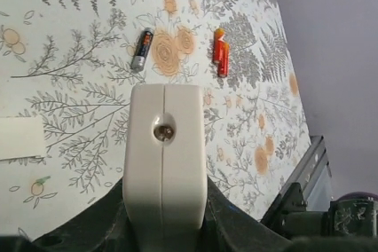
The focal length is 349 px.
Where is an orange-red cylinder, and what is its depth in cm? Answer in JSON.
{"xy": [221, 52], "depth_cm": 40.0}
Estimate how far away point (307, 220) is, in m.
0.46
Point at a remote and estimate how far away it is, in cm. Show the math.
Position in the image: (163, 161)
Opposite edges: (123, 191), (206, 195)
Size in pixels = √((206 − 123)² + (195 − 191)²) = 83 px
Actual size ≈ 1.9 cm
Distance from the camera = focal length × actual size / size in pixels = 349 × 1.9 / 83 = 8.0 cm
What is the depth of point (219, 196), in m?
0.11
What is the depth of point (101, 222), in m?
0.09
